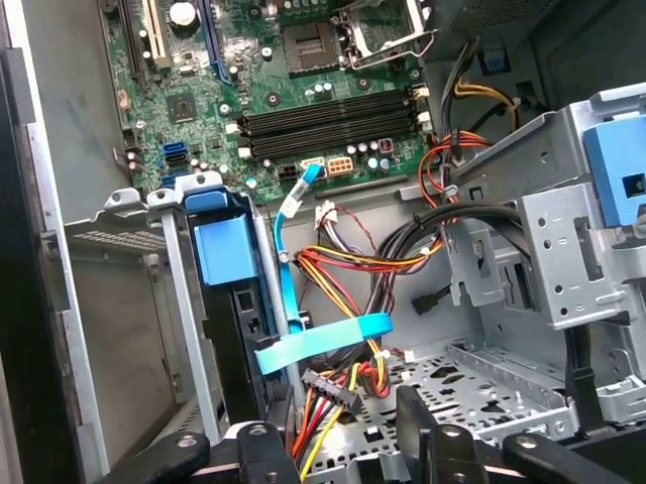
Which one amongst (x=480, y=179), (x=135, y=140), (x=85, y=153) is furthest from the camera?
(x=135, y=140)

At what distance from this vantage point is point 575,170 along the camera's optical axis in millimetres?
186

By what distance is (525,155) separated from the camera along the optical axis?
221mm

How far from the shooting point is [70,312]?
0.509 feet

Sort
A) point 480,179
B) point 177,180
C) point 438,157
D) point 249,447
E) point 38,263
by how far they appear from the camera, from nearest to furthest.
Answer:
point 249,447 < point 38,263 < point 177,180 < point 480,179 < point 438,157

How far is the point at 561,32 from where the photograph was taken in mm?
312

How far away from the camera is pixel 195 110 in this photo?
0.32m

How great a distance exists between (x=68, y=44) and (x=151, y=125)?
0.07 meters

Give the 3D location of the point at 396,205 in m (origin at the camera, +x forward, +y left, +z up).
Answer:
(0.333, -0.061, 0.035)

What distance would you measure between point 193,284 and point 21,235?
66 mm

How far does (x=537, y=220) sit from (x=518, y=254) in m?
0.17

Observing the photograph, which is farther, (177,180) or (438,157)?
(438,157)

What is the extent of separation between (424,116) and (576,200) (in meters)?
0.16

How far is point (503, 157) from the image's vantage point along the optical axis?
24.2cm

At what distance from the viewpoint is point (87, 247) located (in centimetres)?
22.0

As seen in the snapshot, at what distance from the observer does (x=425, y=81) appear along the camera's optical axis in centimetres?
33.0

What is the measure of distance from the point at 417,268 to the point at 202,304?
18.2 cm

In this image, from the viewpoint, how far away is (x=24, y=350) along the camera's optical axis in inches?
5.76

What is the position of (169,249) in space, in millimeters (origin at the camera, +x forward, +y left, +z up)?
(172, 66, -1)

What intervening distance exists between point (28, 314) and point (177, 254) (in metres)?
0.06

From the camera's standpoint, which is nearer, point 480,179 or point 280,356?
point 280,356

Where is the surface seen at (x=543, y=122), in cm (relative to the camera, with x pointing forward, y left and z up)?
(19.2, -10.7, 6.1)

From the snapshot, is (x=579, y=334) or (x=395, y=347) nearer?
(x=579, y=334)
